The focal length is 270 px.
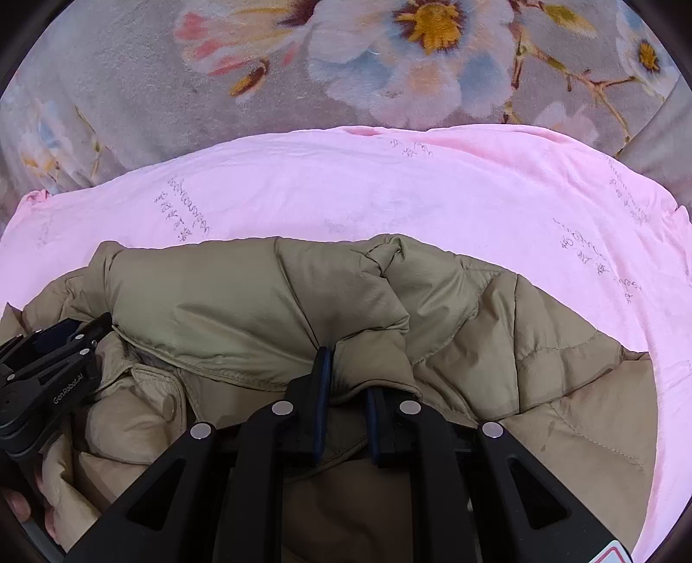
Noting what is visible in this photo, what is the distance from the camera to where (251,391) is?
104mm

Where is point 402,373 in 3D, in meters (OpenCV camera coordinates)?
(0.018, 0.028, 0.087)

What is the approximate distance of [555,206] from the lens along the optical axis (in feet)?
0.60

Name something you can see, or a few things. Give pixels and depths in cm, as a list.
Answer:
- pink cloth (433,191): 18.5 cm
- jacket (242,295): 10.3 cm

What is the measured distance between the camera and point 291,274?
10.6 cm

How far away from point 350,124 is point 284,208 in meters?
0.17

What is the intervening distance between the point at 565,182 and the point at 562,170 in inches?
0.65

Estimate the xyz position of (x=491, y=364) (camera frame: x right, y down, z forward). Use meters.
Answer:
(0.058, 0.029, 0.095)

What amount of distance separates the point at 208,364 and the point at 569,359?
0.17 meters

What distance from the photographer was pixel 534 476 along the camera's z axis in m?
0.04

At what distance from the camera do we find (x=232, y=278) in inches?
4.12

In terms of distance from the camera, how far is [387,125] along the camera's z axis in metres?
0.26

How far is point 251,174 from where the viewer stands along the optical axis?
19.5 cm

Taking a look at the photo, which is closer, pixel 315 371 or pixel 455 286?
pixel 315 371

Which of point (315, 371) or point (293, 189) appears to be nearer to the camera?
point (315, 371)

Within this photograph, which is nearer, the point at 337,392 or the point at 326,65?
the point at 337,392

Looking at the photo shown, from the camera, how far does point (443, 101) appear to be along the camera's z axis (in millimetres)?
223

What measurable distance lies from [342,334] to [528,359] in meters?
0.08
